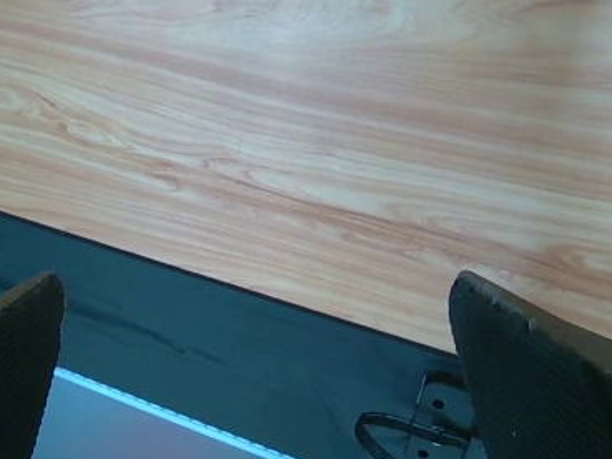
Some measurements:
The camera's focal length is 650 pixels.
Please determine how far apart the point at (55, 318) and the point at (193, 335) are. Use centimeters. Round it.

Approx. 27 centimeters.

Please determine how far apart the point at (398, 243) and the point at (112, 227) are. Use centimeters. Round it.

Approx. 18 centimeters.

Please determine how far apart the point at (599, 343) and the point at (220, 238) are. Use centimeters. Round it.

Approx. 28 centimeters.

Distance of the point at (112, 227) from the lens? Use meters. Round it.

Approx. 0.39 meters.

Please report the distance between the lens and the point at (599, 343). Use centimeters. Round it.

Approx. 10 centimeters.

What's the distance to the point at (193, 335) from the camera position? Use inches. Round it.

Approx. 16 inches.

